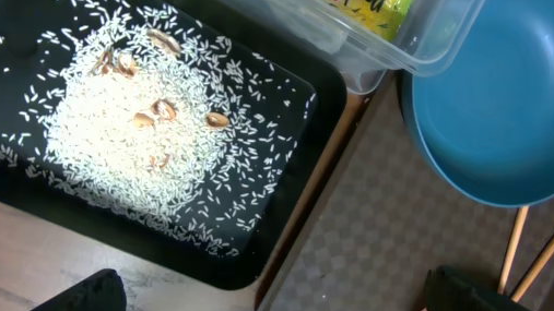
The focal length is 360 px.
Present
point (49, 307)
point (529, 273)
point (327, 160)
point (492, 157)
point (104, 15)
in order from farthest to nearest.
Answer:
point (529, 273) → point (492, 157) → point (327, 160) → point (104, 15) → point (49, 307)

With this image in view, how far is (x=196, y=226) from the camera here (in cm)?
29.3

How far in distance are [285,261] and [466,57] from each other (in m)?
0.25

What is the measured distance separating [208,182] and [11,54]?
0.565ft

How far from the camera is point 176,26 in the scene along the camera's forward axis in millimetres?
277

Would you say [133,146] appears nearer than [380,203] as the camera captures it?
Yes

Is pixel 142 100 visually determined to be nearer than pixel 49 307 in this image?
No

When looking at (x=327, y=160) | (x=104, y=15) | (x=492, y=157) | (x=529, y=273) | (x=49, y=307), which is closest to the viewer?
(x=49, y=307)

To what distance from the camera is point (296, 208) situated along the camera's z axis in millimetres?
312

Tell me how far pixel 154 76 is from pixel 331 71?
14.0 cm

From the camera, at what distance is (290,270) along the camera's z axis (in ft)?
1.03

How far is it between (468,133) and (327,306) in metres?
0.21

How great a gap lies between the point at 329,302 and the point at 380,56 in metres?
0.23

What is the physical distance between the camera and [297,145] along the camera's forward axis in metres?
0.31

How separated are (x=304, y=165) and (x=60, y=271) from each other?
0.21 m

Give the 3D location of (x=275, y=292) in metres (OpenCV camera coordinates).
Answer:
(-0.001, 0.122, 0.312)

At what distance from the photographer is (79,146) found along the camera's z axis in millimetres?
269

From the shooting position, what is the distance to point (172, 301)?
0.30 m

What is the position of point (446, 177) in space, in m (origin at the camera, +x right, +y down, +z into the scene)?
(0.134, 0.017, 0.281)

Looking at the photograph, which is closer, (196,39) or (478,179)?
(196,39)

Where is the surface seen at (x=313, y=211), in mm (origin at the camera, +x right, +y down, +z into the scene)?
(32, 49, 313)

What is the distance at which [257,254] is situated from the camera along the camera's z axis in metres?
0.30

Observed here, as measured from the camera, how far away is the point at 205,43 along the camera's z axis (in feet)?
0.93
